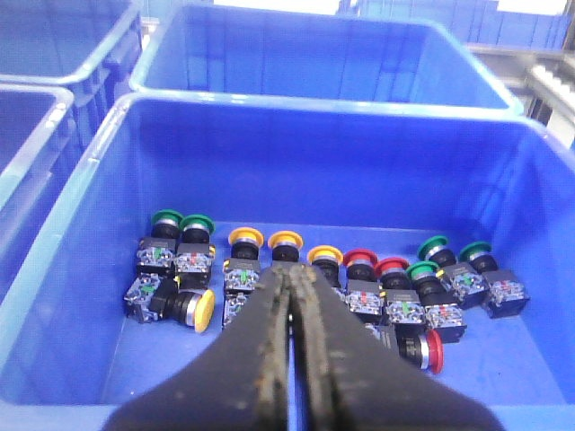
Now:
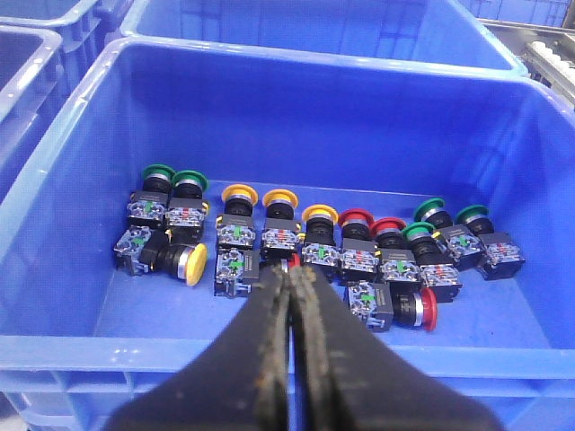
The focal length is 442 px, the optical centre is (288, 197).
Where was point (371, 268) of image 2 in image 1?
[376, 311]
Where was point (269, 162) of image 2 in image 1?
[273, 203]
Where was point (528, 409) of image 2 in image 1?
out of view
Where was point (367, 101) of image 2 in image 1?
[367, 144]
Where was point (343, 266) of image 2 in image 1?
[349, 308]
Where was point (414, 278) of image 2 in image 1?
[419, 320]
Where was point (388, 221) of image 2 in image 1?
[392, 261]
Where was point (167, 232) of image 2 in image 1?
[176, 278]
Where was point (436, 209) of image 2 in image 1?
[439, 247]
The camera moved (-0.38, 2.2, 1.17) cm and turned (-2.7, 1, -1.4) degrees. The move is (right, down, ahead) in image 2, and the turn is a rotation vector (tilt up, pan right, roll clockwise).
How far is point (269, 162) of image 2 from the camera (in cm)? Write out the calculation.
In image 1: (273, 203)
Lens distortion: small
Corrected for the turn = (273, 203) rotated by (2.7, -1, 1.4) degrees = (265, 182)
Shift in y = 182 − 162 = 20 px
Pixels from centre = 182 − 197 = -15 px
Depth = (focal length × move down − pixels from centre × move ahead) ÷ shift = (442 × 2.2 − (-15) × 1.17) ÷ 20 = (972.4 − (-17.55)) ÷ 20 = 989.95 ÷ 20 = 49.5 cm
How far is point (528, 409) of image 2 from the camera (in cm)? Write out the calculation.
In image 1: out of view, so can't triangulate
Estimated depth ≈ 23.6 cm
